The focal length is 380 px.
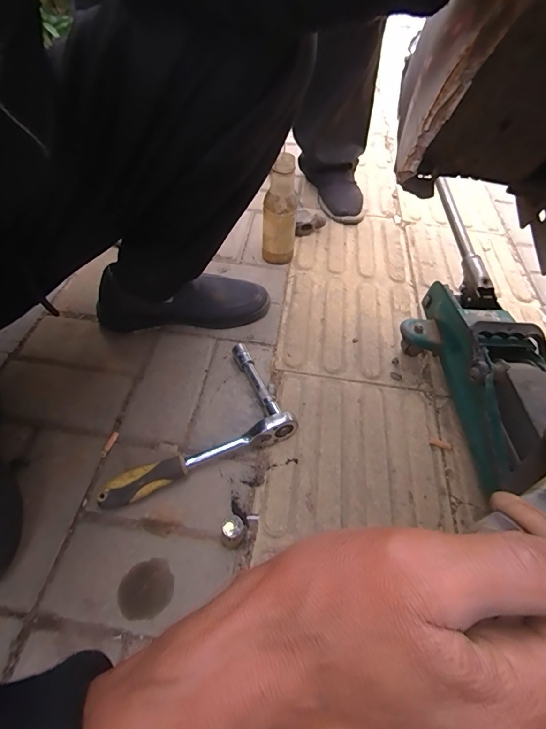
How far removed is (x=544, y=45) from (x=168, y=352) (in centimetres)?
52.7

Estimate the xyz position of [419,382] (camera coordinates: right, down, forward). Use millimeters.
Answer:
(230, 28, 594)

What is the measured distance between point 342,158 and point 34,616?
936 millimetres

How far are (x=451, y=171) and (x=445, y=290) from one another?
0.789 ft

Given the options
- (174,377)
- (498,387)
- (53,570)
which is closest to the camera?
(53,570)

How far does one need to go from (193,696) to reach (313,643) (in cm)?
3.8

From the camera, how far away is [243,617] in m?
0.123

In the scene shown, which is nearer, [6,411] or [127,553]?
[127,553]

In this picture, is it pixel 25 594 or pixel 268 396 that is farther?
pixel 268 396

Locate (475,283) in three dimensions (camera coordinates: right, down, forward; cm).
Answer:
(29.4, -11.8, 54.4)

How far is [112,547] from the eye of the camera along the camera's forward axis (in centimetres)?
42.7

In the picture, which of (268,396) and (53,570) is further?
(268,396)

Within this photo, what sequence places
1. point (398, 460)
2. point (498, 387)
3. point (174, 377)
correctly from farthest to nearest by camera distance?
point (174, 377) → point (398, 460) → point (498, 387)

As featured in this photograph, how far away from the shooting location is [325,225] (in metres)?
0.843

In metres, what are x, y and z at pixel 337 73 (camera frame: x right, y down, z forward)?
(0.125, -0.568, 0.717)

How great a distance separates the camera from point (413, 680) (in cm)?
10.2

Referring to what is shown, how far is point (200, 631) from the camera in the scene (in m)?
0.125

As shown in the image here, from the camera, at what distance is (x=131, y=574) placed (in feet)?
1.348

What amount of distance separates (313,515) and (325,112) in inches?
30.49

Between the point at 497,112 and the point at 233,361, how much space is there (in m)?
0.433

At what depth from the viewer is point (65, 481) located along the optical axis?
466 millimetres

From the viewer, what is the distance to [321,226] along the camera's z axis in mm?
839

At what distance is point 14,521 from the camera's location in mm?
423
